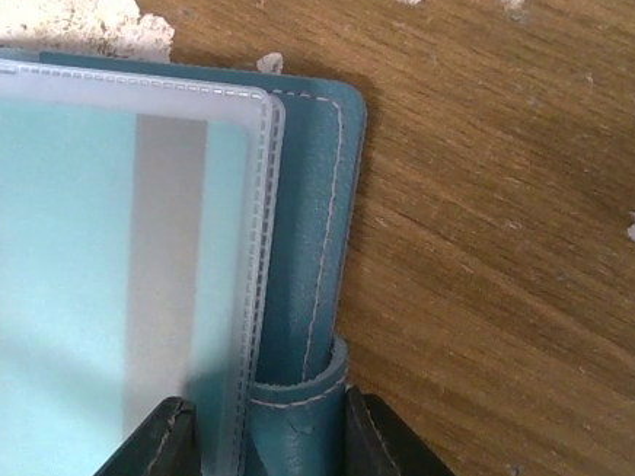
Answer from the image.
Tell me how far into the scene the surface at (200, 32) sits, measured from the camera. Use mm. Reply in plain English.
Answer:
The depth of the surface at (200, 32) is 97 mm.
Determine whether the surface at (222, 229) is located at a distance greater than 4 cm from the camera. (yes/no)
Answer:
Yes.
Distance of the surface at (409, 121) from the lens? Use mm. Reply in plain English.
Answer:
Measured from the camera, the surface at (409, 121) is 93 mm away.
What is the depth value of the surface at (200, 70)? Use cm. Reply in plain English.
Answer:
Along the camera's viewing axis, the surface at (200, 70) is 9.4 cm out.
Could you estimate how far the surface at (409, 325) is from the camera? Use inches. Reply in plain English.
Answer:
The z-distance from the camera to the surface at (409, 325) is 3.9 in.
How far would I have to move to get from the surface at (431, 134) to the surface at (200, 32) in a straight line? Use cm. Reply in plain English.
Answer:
The distance separating the surface at (431, 134) and the surface at (200, 32) is roughly 4.3 cm.
